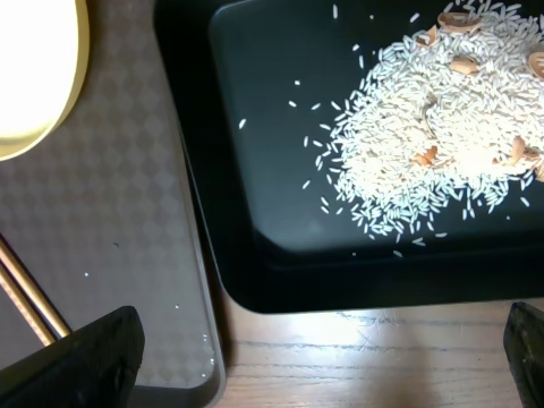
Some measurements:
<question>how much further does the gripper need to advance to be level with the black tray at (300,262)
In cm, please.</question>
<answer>The black tray at (300,262): 13.6 centimeters.</answer>
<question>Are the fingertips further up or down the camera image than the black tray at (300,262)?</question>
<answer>The fingertips are further down in the camera image.</answer>
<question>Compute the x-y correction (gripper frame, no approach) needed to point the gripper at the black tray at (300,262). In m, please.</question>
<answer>Shift 0.011 meters to the left and 0.068 meters down.</answer>
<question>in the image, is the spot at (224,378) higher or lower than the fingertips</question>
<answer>In the image, the spot at (224,378) appears lower than the fingertips.</answer>
